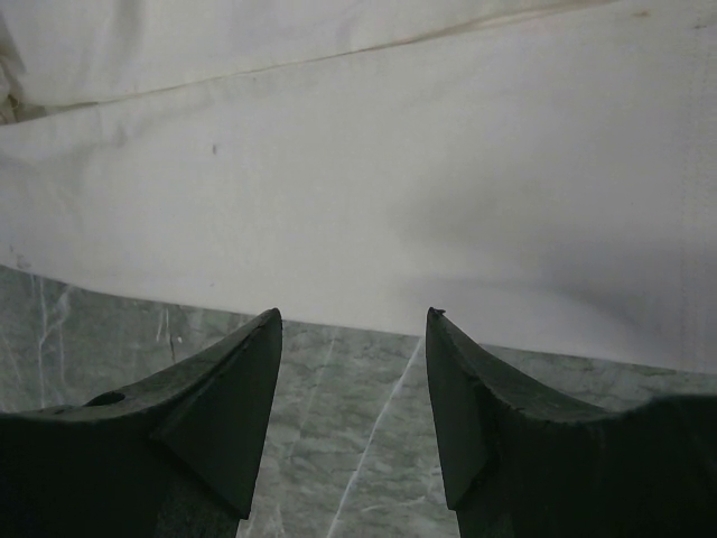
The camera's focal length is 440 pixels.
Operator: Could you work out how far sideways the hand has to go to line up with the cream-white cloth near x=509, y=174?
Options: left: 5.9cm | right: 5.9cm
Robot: right: 5.9cm
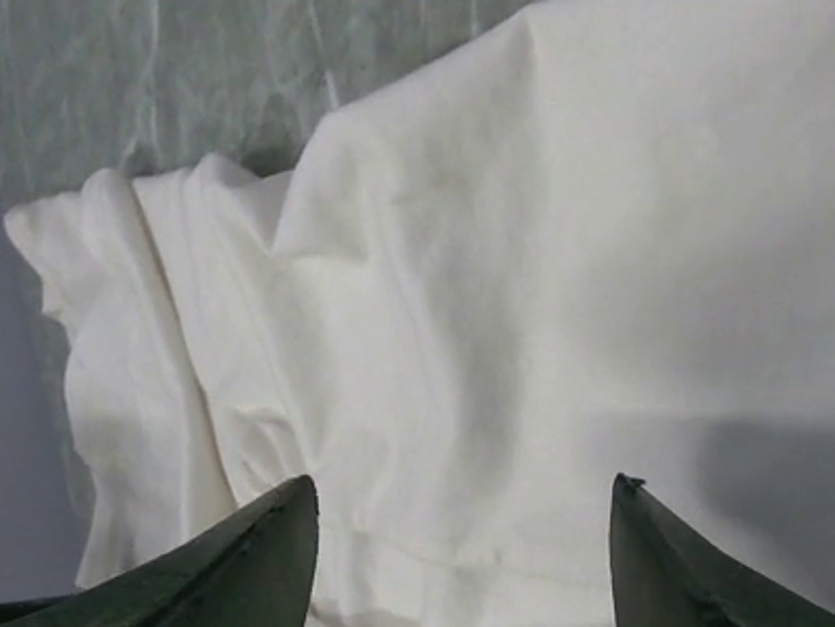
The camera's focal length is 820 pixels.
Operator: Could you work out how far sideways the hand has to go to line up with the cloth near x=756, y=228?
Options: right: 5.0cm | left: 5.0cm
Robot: right: 5.0cm
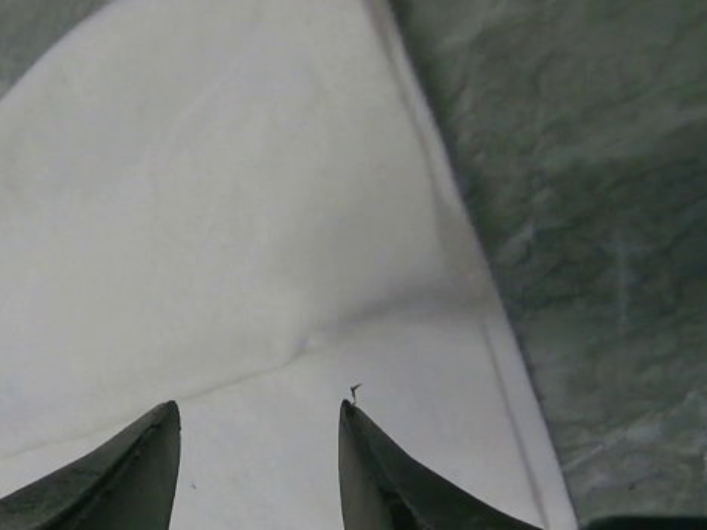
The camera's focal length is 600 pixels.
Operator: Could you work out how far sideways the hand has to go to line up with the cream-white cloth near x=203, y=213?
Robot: Left: 1.9cm.
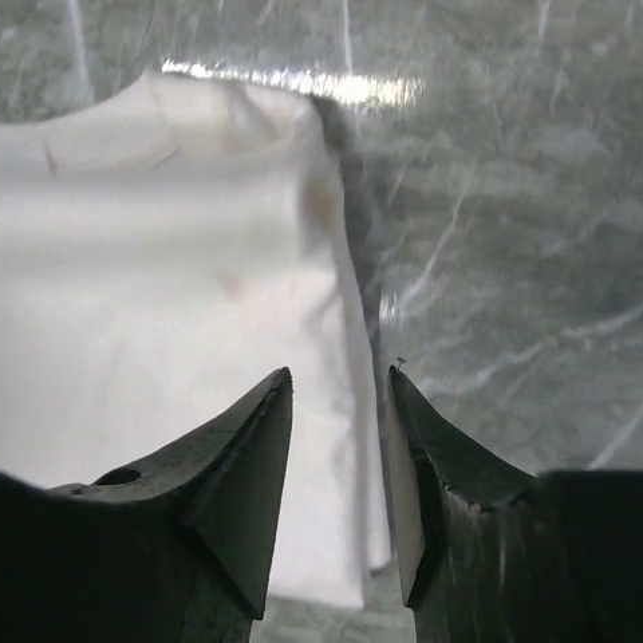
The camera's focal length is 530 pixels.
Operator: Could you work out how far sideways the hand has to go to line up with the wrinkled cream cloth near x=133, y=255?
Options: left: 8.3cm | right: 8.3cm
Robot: left: 8.3cm
